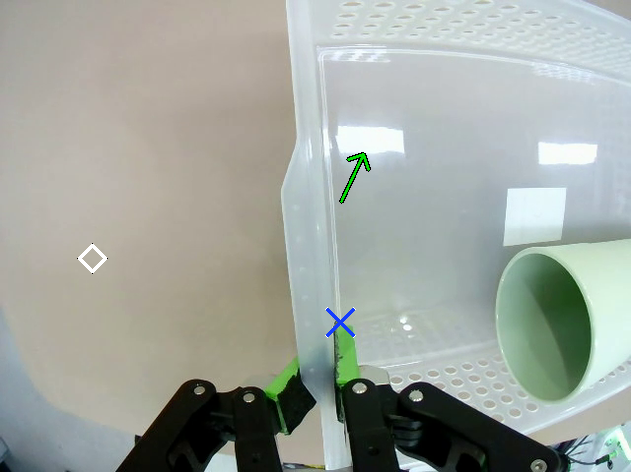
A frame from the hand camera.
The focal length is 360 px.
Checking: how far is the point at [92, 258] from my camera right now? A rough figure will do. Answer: 0.26 m
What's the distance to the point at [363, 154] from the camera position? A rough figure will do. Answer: 0.22 m
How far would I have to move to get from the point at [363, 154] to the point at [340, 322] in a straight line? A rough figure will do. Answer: 0.12 m
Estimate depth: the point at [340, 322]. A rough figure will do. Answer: 0.25 m
